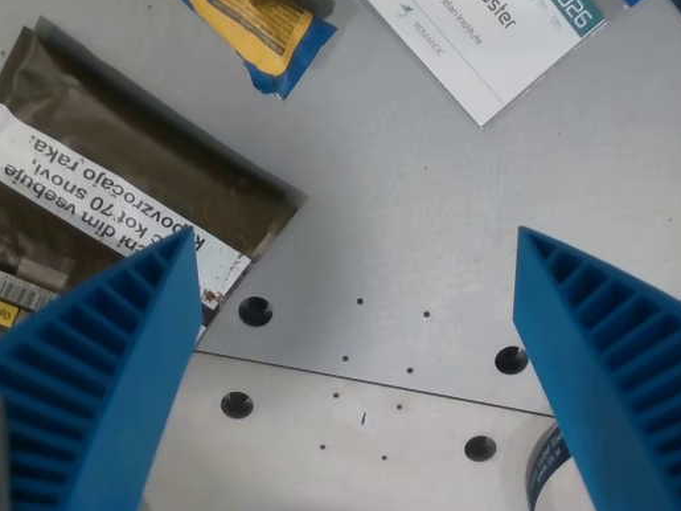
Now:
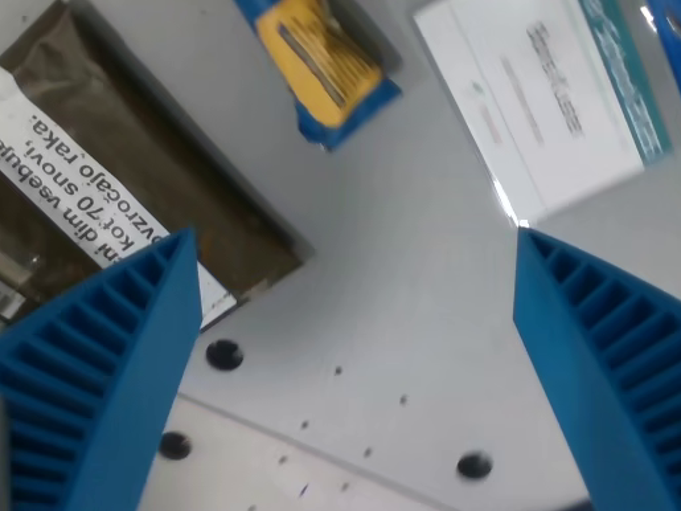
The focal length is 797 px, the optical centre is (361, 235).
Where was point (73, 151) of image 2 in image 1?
[73, 159]
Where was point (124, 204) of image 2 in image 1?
[129, 195]
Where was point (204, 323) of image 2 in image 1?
[228, 287]
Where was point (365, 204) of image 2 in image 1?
[339, 142]
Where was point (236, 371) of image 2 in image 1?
[269, 324]
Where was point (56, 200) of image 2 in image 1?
[71, 207]
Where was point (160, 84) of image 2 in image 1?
[130, 80]
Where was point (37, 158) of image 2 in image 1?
[45, 173]
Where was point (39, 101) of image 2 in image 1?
[32, 122]
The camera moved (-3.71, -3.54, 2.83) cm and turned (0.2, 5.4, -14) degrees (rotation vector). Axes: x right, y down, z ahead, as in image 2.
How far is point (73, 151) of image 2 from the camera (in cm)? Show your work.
Same point in image 1: (73, 159)
Lens distortion: small
With the camera's turn undone = (73, 159) rotated by (-0.2, -5.4, 14) degrees = (14, 80)
Disparity in y = 80 − 151 = -71 px
Pixels from centre = 80 − 235 = -155 px
Depth = (focal length × move down − pixels from centre × move ahead) ÷ disparity = (797 × (-3.54) − (-155) × 2.83) ÷ (-71) = (-2821.38 − (-438.65)) ÷ (-71) = -2382.73 ÷ (-71) = 33.6 cm
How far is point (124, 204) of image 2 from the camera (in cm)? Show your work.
Same point in image 1: (129, 195)
Lens distortion: small
With the camera's turn undone = (129, 195) rotated by (-0.2, -5.4, 14) degrees = (63, 131)
Disparity in y = 131 − 204 = -73 px
Pixels from centre = 131 − 235 = -104 px
Depth = (focal length × move down − pixels from centre × move ahead) ÷ disparity = (797 × (-3.54) − (-104) × 2.83) ÷ (-73) = (-2821.38 − (-294.32)) ÷ (-73) = -2527.06 ÷ (-73) = 34.6 cm
